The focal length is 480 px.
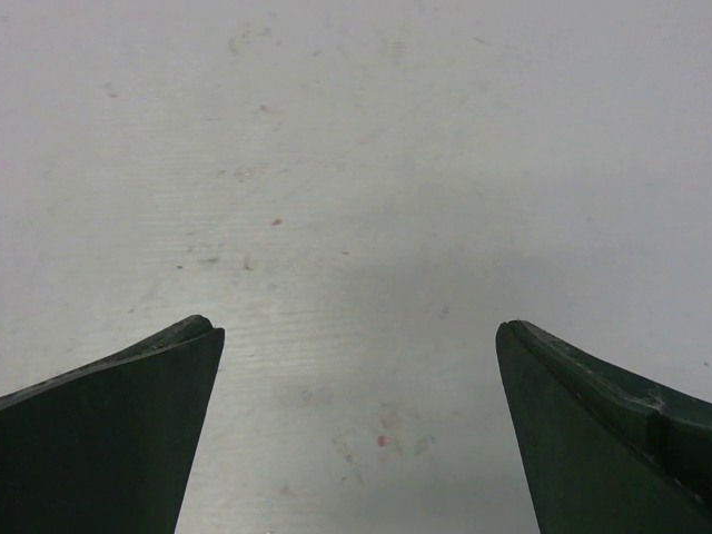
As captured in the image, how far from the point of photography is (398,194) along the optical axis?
28.3 centimetres

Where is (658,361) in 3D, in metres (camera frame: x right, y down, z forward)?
(0.166, 0.051, 0.259)

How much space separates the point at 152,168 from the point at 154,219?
32mm

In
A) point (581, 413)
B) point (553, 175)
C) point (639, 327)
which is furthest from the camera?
point (553, 175)

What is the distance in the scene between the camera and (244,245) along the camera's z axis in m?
0.27

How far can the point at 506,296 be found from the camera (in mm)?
268

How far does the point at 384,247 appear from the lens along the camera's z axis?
27.4 centimetres

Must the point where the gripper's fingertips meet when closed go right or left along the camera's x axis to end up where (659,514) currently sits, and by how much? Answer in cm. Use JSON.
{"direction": "right", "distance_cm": 4.4}

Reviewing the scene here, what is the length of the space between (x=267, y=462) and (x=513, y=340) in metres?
0.16

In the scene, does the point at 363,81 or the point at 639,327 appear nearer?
the point at 639,327

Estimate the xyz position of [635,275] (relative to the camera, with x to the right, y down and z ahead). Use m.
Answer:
(0.160, 0.005, 0.272)

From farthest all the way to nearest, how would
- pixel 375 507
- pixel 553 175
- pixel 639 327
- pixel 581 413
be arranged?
pixel 553 175, pixel 639 327, pixel 375 507, pixel 581 413

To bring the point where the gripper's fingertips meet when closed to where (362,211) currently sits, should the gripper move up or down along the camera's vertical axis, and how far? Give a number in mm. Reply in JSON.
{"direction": "up", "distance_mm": 50}

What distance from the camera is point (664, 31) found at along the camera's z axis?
317mm

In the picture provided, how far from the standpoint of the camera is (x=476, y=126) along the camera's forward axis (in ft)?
0.97

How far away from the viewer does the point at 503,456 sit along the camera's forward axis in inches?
9.64

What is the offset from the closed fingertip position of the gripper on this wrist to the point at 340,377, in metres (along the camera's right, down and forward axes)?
(-0.008, 0.040, 0.105)

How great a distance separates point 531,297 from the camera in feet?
0.88

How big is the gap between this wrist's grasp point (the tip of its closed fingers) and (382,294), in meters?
0.12

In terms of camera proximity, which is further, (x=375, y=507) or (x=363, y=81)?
(x=363, y=81)

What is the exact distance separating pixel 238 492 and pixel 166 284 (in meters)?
0.12

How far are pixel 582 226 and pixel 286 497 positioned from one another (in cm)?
22.0

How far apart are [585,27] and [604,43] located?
0.02 metres

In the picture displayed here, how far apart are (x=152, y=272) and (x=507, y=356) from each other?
20.3 cm

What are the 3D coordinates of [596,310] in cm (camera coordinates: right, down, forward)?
(13.5, 2.5, 26.6)

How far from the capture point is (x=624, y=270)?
0.27 metres

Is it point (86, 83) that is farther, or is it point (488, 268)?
point (86, 83)
